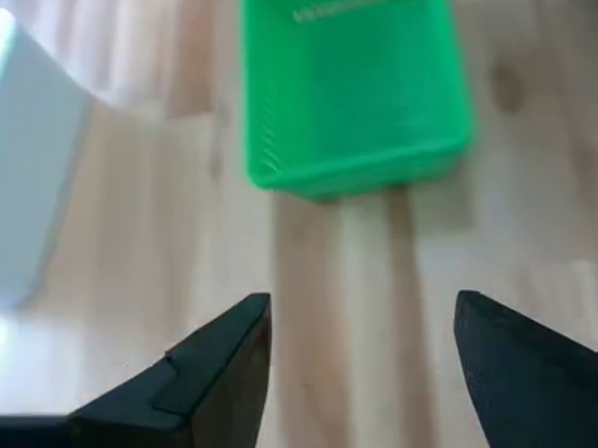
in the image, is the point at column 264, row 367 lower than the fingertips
Yes.
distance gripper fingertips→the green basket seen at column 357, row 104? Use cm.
23.1 centimeters.
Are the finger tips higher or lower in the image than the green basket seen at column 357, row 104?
Lower.
